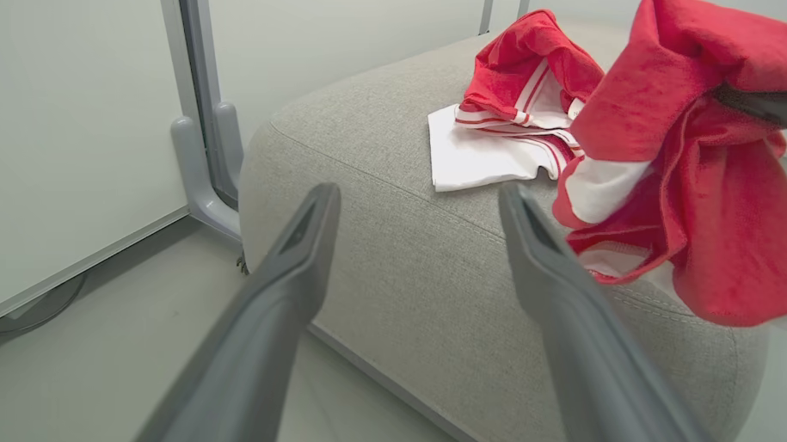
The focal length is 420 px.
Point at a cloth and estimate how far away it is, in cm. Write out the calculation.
Position in the image: (675, 188)
Opposite edges: (615, 283), (699, 1)
Apparent size = √((699 - 615)² + (283 - 1)²) = 294 px
Real size ≈ 13.1 cm
Distance = focal length · real size / apparent size = 420 · 13.1 / 294 = 18.7 cm
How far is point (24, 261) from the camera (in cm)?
53.0
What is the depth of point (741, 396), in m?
0.291
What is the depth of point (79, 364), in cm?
54.3
